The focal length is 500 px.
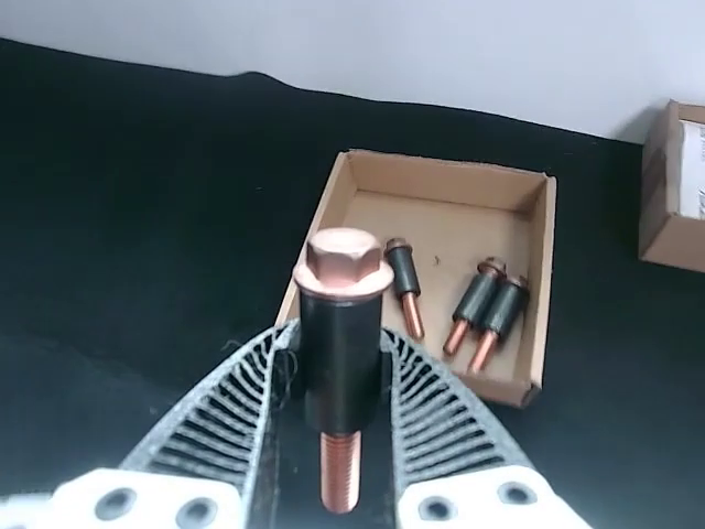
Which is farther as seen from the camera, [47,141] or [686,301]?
[47,141]

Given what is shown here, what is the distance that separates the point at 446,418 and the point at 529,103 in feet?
1.190

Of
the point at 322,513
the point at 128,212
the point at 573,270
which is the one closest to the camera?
the point at 322,513

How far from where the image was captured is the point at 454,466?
0.085 m

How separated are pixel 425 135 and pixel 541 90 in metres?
0.093

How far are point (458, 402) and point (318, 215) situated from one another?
0.793ft

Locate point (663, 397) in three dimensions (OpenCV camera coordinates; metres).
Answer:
(0.186, 0.082, 0.296)

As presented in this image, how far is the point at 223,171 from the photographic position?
422 mm

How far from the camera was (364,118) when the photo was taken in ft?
1.438

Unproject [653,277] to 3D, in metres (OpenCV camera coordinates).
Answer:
(0.203, 0.013, 0.334)

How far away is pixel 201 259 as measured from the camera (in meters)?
0.372

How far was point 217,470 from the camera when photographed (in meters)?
0.085

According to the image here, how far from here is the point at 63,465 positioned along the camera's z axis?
0.983 feet

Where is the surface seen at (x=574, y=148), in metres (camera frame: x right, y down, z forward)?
(0.180, -0.086, 0.398)

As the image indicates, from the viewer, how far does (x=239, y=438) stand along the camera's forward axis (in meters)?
0.092

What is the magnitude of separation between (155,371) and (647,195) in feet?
1.163

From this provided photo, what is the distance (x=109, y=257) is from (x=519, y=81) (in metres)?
0.342

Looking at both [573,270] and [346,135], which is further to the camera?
[346,135]

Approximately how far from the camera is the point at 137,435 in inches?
12.01

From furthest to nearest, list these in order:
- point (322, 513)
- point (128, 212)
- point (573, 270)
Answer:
point (128, 212) > point (573, 270) > point (322, 513)

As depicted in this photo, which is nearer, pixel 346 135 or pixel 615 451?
pixel 615 451

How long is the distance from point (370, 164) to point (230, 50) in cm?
20.0

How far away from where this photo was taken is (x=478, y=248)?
34.9cm
